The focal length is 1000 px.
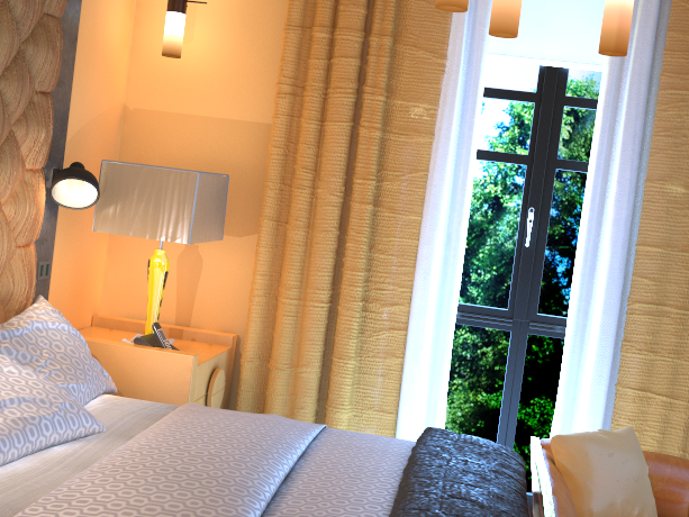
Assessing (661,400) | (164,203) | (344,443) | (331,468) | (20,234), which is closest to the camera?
(331,468)

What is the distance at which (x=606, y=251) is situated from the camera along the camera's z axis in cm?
432

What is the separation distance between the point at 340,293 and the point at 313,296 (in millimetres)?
122

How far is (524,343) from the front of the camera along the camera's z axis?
15.7 feet

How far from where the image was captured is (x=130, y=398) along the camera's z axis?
3896 millimetres

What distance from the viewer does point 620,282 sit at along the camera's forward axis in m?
4.31

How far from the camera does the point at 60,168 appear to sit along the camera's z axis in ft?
13.3

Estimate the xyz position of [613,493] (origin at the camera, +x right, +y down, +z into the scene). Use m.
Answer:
(0.91, 0.80, 3.41)

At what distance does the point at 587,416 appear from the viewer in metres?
4.35

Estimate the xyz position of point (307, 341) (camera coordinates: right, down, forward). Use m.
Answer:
(-0.17, 0.37, 4.46)

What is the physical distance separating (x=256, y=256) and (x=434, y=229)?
31.8 inches

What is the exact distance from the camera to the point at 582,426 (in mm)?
4358

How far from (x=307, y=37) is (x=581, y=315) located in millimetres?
1744

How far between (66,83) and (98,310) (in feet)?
4.13

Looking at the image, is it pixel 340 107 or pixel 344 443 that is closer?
pixel 344 443

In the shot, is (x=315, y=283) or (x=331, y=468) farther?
(x=315, y=283)

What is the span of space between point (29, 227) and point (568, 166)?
246cm

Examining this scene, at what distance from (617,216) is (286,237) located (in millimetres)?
1461

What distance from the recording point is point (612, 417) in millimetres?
4394

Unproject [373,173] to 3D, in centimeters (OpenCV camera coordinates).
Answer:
(13, -38, 439)

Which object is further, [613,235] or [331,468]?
[613,235]

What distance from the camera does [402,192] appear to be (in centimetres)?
443

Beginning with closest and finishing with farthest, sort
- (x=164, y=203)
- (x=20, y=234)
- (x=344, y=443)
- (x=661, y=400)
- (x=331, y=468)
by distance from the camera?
(x=331, y=468) → (x=344, y=443) → (x=20, y=234) → (x=164, y=203) → (x=661, y=400)
